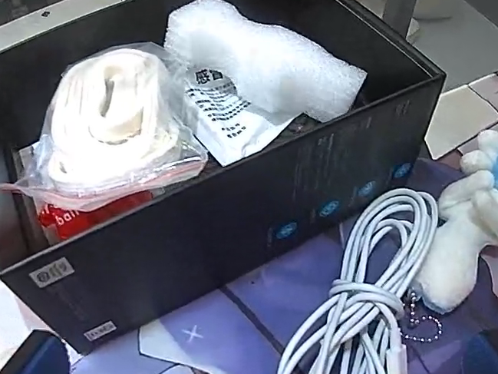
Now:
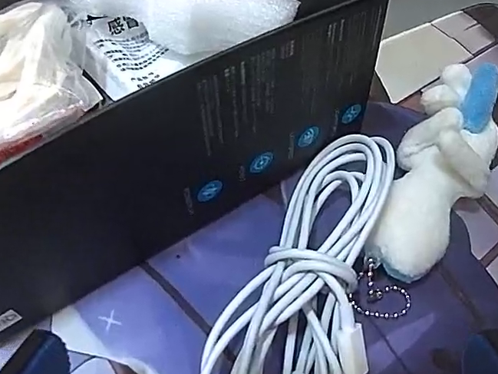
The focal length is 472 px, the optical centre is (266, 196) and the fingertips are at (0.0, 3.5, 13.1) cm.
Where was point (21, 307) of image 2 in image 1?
[117, 319]
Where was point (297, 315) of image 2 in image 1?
[355, 335]
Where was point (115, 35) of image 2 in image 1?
[202, 85]
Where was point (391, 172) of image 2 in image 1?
[435, 223]
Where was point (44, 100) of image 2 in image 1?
[165, 151]
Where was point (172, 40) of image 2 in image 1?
[260, 98]
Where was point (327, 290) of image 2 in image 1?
[380, 317]
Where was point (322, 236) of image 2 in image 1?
[376, 273]
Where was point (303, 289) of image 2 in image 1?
[362, 316]
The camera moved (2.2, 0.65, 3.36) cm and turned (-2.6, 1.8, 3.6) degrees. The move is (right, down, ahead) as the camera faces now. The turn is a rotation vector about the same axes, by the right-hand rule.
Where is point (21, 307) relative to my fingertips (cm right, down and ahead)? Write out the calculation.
In image 1: (117, 319)
Lens distortion: too large to triangulate
Estimated depth ≈ 13.8 cm
Right of the camera ≈ -8.1 cm
Down from the camera ≈ 3.7 cm
Offset = (right, down, depth) − fingertips = (-8.1, 3.7, 13.8) − (0.0, 3.5, 13.1) = (-8.1, 0.2, 0.7) cm
Would the fingertips close on that exact spot? no
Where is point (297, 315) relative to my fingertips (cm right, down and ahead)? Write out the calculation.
In image 1: (355, 335)
Lens distortion: too large to triangulate
Estimated depth ≈ 14.0 cm
Right of the camera = (x − centre x) × depth ÷ focal length = (297 − 266) × 14.0 ÷ 472 = 0.9 cm
Down from the camera = (y − centre y) × depth ÷ focal length = (315 − 196) × 14.0 ÷ 472 = 3.5 cm
Offset = (right, down, depth) − fingertips = (0.9, 3.5, 14.0) − (0.0, 3.5, 13.1) = (0.9, 0.0, 0.9) cm
Would the fingertips close on that exact spot? maybe
